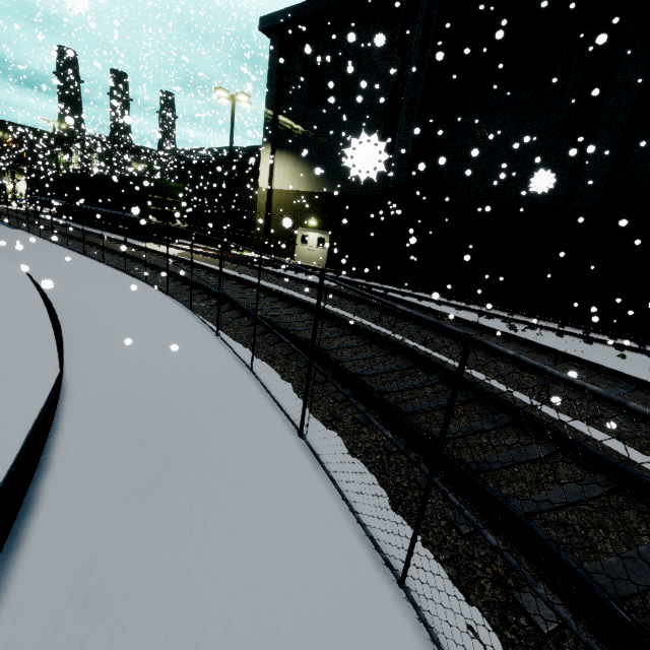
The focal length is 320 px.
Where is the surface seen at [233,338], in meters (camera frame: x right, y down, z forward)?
(-2.05, 0.31, 7.26)

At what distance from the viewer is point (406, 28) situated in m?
17.1

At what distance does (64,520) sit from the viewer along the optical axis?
3.00 m

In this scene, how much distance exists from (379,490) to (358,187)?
2025 centimetres

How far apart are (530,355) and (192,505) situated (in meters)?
9.01

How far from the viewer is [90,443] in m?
3.86

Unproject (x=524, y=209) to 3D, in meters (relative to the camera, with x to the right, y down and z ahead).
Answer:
(9.63, -5.56, 15.69)

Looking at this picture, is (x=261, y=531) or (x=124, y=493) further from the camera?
(x=124, y=493)

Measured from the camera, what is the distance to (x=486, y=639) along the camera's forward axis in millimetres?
2279

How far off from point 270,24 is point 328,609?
29.6 meters

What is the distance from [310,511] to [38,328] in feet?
19.8

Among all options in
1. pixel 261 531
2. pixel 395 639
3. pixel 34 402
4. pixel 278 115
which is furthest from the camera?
pixel 278 115

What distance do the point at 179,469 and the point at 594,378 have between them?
9.09 m

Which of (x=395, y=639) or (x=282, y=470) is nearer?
(x=395, y=639)

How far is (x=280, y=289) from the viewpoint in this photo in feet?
44.1

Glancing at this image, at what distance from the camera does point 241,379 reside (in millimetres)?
5473

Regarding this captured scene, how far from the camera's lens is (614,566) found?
2.84 meters

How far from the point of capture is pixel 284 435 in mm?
4168

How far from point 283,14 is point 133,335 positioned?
24.8 meters

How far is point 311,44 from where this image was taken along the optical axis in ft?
69.4

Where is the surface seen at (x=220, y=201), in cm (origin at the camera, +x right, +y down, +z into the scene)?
(-993, -1178, 3102)

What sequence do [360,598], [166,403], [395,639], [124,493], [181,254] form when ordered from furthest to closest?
[181,254]
[166,403]
[124,493]
[360,598]
[395,639]
